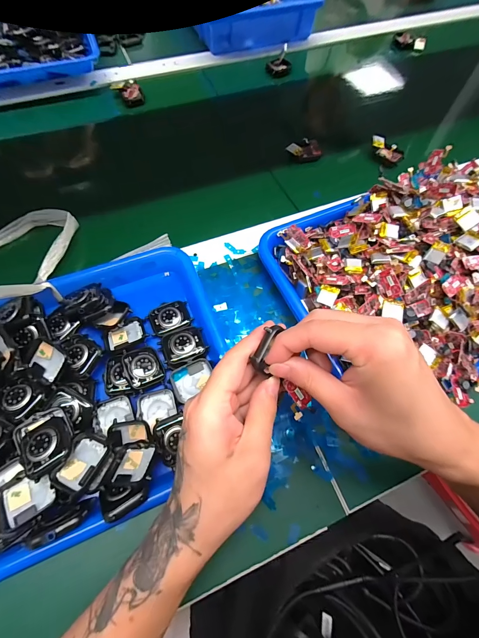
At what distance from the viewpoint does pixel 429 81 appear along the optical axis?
3.160ft

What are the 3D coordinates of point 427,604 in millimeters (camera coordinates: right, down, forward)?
(204, 309, 320)

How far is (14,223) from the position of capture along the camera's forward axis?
38.0 centimetres

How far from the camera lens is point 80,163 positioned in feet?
2.461

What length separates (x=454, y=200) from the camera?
0.331m

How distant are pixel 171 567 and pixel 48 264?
1.066 feet

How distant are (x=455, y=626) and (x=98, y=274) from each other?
513 mm

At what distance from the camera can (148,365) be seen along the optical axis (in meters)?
0.304

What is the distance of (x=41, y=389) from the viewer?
0.927ft

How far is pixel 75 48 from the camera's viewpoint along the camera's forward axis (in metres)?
0.520

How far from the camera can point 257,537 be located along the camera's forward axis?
264 millimetres

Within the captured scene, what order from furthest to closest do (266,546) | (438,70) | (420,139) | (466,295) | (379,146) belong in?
(420,139)
(438,70)
(379,146)
(466,295)
(266,546)

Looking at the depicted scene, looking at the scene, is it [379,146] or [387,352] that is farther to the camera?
[379,146]

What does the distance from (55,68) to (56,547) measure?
67.0cm

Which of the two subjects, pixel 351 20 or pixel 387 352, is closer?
pixel 387 352

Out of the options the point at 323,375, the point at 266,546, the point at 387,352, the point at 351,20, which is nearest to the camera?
the point at 387,352

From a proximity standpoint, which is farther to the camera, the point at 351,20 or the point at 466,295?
the point at 351,20

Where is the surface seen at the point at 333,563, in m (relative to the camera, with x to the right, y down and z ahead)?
(0.102, 0.267, 0.323)

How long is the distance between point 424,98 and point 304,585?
135.9 cm

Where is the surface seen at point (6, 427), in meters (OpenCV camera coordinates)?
(-0.204, 0.095, 0.259)

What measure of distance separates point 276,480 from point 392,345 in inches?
7.50

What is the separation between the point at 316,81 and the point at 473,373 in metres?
1.186

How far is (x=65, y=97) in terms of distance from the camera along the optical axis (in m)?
0.534
